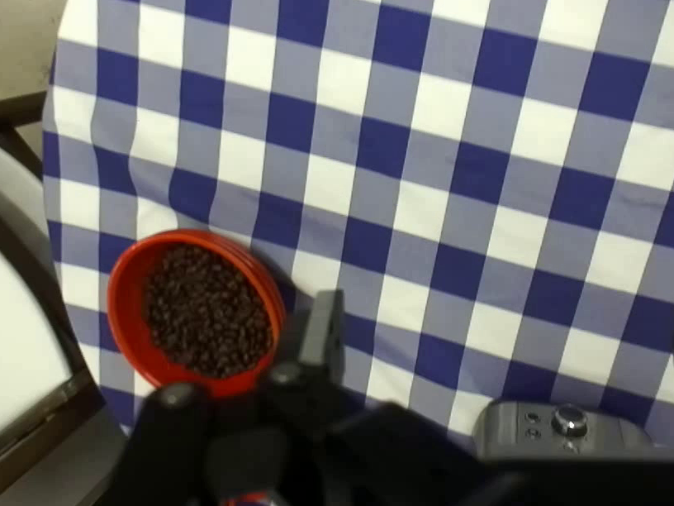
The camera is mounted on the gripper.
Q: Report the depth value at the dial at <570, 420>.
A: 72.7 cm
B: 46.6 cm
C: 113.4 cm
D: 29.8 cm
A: B
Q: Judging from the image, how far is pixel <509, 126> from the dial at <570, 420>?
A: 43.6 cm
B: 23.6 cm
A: B
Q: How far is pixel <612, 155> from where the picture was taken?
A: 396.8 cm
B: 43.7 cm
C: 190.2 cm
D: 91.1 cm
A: B
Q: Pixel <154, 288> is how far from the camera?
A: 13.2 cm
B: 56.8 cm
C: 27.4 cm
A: B
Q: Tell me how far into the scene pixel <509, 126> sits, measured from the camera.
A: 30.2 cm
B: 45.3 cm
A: B
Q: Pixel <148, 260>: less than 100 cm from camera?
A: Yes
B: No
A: A
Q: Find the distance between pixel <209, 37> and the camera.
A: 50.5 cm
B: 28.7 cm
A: A
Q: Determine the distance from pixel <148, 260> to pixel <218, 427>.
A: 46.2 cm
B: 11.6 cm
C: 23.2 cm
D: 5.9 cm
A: A
